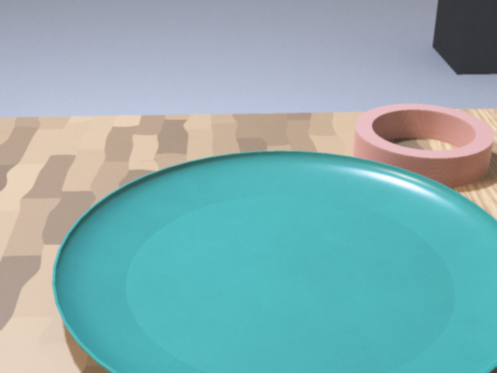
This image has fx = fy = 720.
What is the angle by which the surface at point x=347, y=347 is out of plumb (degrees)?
90
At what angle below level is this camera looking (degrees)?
28
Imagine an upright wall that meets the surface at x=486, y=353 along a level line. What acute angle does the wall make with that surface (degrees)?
67
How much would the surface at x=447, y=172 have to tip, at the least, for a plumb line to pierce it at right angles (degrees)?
90
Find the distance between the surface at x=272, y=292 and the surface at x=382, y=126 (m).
0.223
